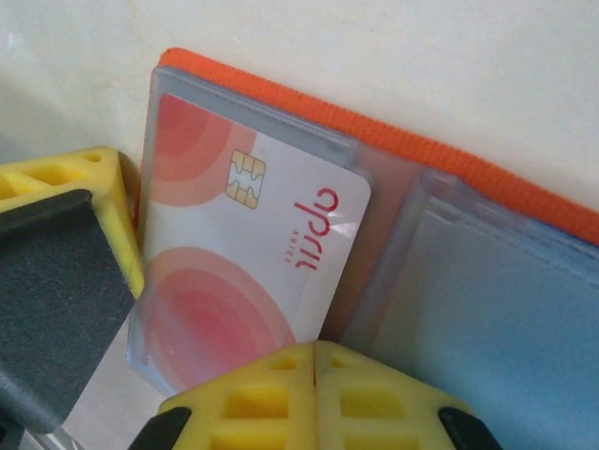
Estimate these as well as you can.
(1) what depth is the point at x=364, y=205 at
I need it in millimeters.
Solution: Approximately 81 mm.
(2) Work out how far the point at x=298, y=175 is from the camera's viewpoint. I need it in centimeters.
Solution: Approximately 8.6 cm.
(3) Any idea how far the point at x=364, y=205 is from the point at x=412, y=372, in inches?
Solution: Approximately 1.5 in.
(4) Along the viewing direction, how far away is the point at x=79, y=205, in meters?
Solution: Approximately 0.081 m.
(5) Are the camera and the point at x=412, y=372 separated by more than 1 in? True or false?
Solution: True.
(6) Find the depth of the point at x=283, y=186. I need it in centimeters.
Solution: Approximately 8.8 cm.
